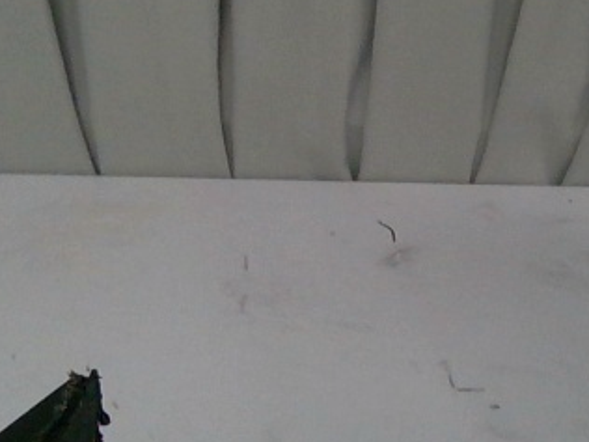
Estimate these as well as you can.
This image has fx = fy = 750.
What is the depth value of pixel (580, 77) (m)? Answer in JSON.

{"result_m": 0.623}

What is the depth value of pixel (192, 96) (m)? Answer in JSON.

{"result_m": 0.640}

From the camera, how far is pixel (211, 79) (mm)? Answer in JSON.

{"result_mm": 630}

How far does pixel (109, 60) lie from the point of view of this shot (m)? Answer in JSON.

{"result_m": 0.623}

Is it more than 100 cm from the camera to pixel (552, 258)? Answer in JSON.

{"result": false}

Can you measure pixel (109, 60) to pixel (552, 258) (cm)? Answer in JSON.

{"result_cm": 39.7}

